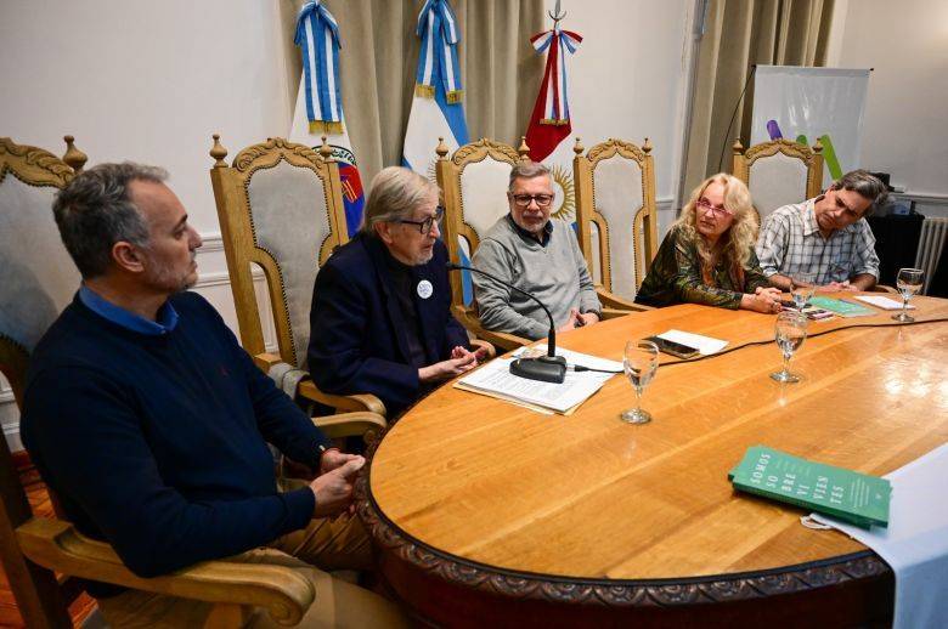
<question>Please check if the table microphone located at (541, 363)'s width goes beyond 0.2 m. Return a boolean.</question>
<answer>False</answer>
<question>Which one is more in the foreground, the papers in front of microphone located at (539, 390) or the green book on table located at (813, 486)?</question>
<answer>The green book on table</answer>
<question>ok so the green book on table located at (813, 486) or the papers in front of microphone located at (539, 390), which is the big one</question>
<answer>The papers in front of microphone</answer>
